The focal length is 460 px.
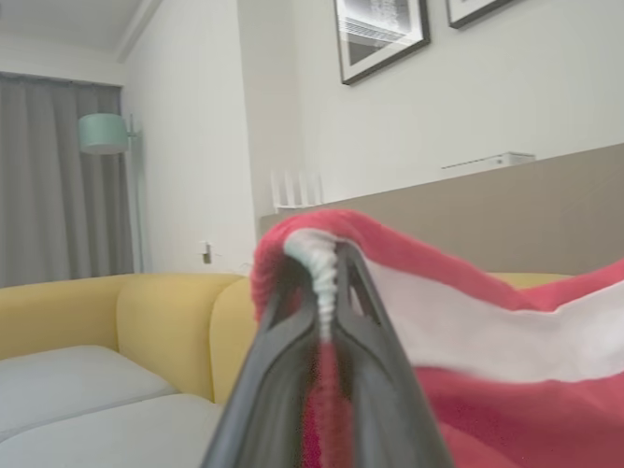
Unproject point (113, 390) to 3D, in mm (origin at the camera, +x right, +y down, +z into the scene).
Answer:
(-617, 488, 1438)

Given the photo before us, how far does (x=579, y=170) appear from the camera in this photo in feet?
2.708

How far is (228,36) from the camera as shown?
1911 mm

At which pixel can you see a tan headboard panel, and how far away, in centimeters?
[563, 230], 85.1 centimeters

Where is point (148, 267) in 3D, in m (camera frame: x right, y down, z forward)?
(-1.077, 0.221, 3.054)

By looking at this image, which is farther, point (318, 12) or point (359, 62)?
point (318, 12)

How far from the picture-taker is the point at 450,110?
136.1cm

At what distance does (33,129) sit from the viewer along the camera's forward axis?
10.195 feet

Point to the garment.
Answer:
(593, 388)

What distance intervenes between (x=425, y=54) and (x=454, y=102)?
0.663 ft

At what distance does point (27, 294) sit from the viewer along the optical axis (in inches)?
90.65

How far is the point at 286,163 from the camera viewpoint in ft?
6.260

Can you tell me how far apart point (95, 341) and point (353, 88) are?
71.24 inches

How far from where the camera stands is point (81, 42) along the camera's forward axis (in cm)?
320.6

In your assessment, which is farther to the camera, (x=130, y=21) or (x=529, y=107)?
(x=130, y=21)

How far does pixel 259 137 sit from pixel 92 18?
6.298 ft

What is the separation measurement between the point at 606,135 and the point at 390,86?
0.730 meters

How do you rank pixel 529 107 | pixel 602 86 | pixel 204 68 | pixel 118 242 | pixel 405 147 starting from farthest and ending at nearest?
pixel 118 242 → pixel 204 68 → pixel 405 147 → pixel 529 107 → pixel 602 86

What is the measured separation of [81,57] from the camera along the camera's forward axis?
10.620ft
